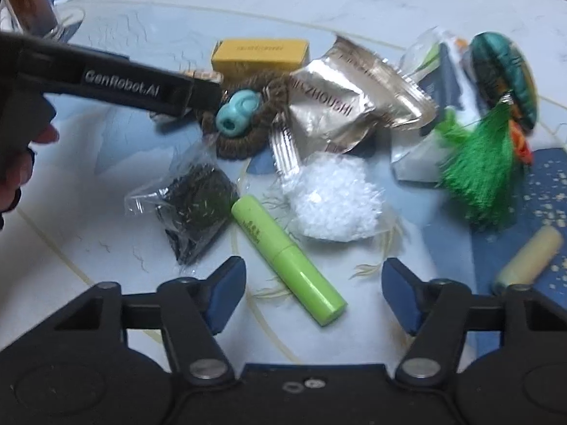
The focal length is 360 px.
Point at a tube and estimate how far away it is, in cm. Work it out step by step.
Position in the image: (287, 259)
Edge pixels: (273, 271), (299, 248)
Size in pixels = sqrt((299 - 273)**2 + (271 - 248)**2) = 35 px
Physical size ~ 1.8 cm
Distance from the camera = focal length * physical size / size in pixels = 360 * 1.8 / 35 = 18.5 cm
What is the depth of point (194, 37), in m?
0.327
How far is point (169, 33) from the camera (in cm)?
33.6
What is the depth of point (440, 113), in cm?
19.5
